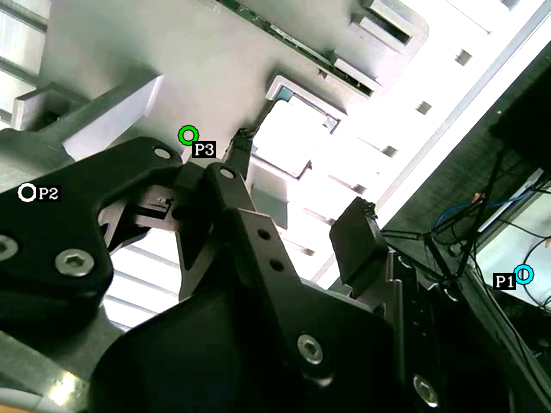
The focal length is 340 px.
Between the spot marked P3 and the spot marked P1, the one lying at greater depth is the spot marked P1.
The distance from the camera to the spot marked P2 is 71mm.
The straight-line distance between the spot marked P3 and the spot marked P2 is 195mm.
